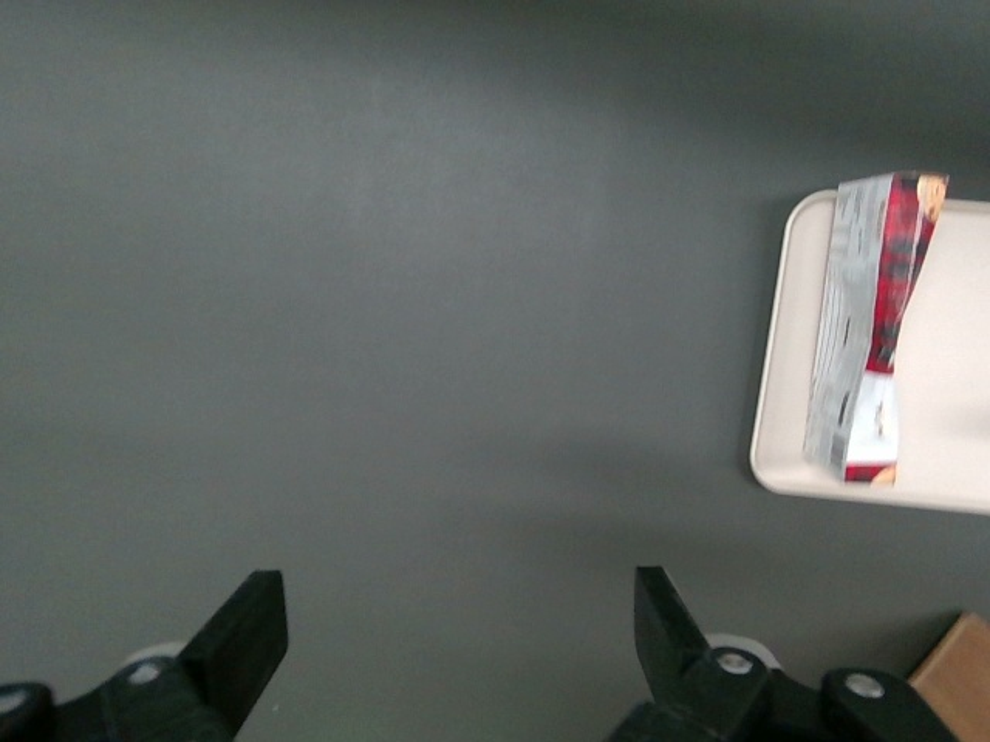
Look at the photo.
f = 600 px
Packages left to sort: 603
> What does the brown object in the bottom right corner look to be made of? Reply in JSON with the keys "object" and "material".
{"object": "brown object in the bottom right corner", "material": "possibly wood or cardboard"}
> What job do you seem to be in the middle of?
Possibly moving a package to or from a tray
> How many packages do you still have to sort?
603 packages
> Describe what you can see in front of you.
A plain dark grey surface fills most of the view, with two black gripper fingers reaching in from the bottom edge. At the right, a package with red plaid and white printing rests on a pale, round-cornered tray that runs out of frame. Part of a brown object shows in the lower right corner.
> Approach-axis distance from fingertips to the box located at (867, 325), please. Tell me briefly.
Approx. 31.6 centimetres.
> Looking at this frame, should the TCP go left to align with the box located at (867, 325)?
no
